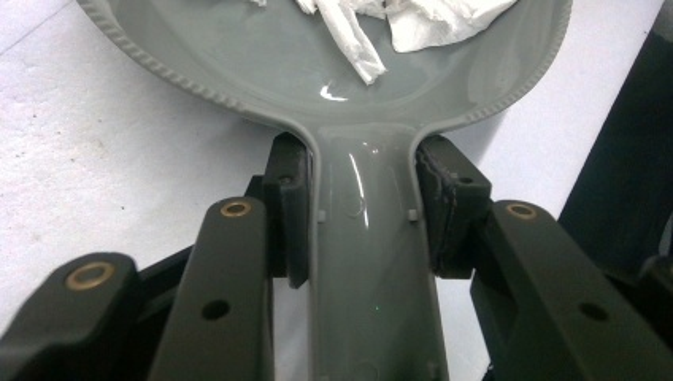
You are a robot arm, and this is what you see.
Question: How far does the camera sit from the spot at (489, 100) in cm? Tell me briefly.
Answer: Depth: 11.2 centimeters.

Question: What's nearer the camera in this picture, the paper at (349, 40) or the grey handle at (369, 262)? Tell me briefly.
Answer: Pretty sure it's the grey handle.

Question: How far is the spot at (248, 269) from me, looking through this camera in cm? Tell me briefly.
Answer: Roughly 6.1 centimeters from the viewpoint.

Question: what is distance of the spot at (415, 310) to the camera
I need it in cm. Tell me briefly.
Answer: Maybe 8.4 centimeters.

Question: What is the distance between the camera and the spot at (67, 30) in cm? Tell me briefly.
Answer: The camera is 11.7 centimeters from the spot at (67, 30).

